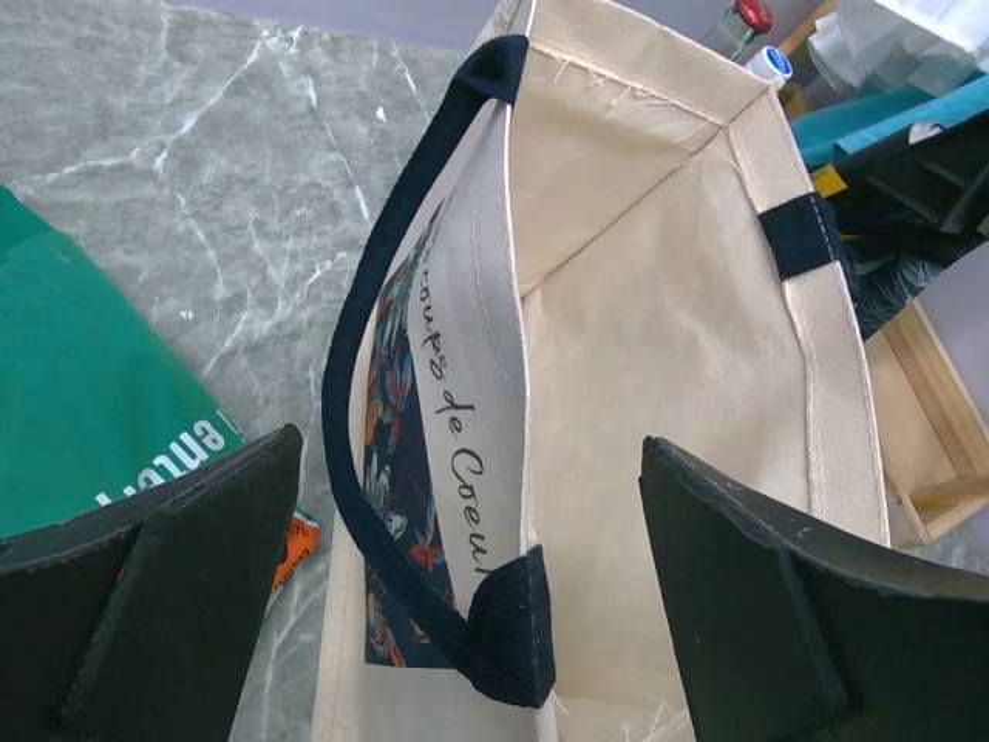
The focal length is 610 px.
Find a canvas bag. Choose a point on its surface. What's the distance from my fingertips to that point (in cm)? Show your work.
Where the fingertips would meet: pixel (468, 446), depth ≈ 14.9 cm
Canvas bag: pixel (598, 269), depth ≈ 41.7 cm
Ahead = object depth − fingertip depth = 41.7 − 14.9 = 26.8 cm
Right of the fingertips ≈ 7.9 cm
Down from the fingertips ≈ -9.0 cm
Distance = √(ahead² + right² + down²) = √(26.8² + 7.9² + (-9.0)²) = 29.4 cm
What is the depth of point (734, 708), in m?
0.092
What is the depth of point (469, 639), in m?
0.170
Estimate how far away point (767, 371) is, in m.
0.303
